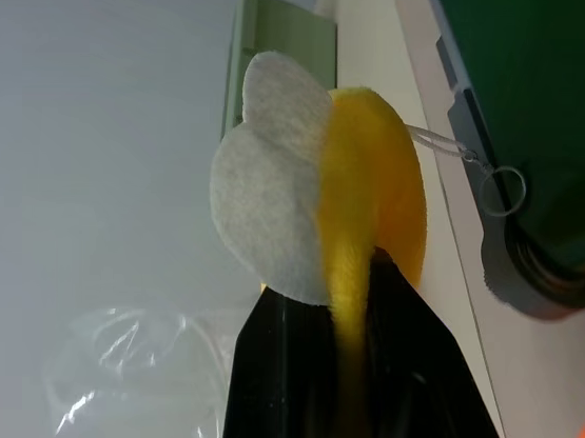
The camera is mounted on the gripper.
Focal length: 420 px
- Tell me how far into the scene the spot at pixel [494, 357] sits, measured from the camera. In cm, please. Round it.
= 22
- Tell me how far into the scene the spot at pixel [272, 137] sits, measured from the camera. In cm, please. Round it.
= 7
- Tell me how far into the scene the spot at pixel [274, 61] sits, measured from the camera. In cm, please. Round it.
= 7
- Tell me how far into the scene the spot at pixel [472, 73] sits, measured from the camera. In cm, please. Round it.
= 16
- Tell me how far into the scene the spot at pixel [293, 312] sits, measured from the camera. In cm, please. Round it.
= 6
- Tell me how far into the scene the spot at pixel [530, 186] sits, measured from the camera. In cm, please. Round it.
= 13
